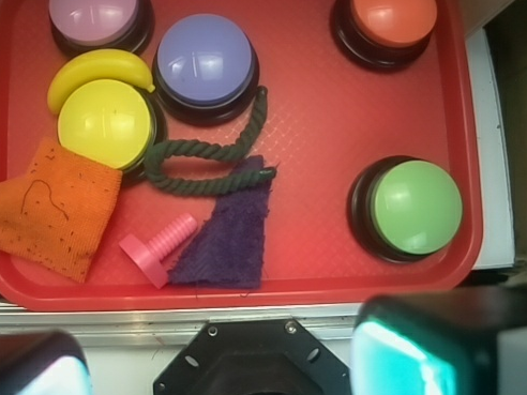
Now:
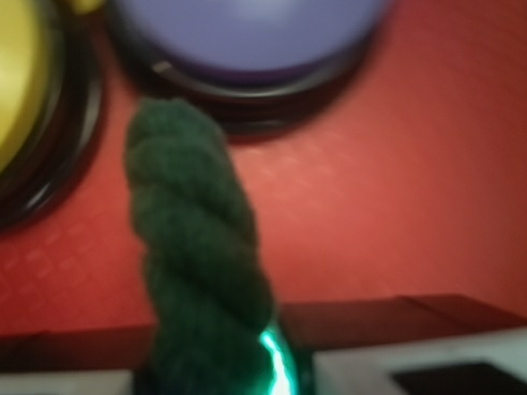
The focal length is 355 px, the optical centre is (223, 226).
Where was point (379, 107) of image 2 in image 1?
[269, 88]
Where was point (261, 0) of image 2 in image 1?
[215, 70]
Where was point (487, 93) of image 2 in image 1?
[311, 67]
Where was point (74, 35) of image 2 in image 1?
[152, 97]
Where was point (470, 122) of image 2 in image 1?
[307, 81]
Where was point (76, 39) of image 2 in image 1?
[153, 98]
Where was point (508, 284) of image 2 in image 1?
[343, 138]
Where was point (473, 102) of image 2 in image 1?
[306, 73]
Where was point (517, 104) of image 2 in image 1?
[326, 66]
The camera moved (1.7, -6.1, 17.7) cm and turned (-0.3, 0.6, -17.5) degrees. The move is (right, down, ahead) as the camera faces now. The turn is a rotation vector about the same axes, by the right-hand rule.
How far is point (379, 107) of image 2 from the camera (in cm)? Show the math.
Match in image 1: (269, 88)
Lens distortion: small
With the camera's turn undone = (269, 88) rotated by (0.3, -0.6, 17.5) degrees = (305, 106)
Parallax in x = 305 - 379 = -74 px
Pixels from centre = 305 - 223 = 82 px
Depth = (focal length · move right - pixels from centre · move ahead) / parallax = (355 · 1.7 - 82 · 17.7) / (-74) = (603.5 - 1451.4) / (-74) = -847.9 / (-74) = 11.5 cm
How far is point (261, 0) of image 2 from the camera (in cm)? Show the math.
Match in image 1: (215, 70)
Lens distortion: too large to triangulate
Depth ≈ 7.8 cm
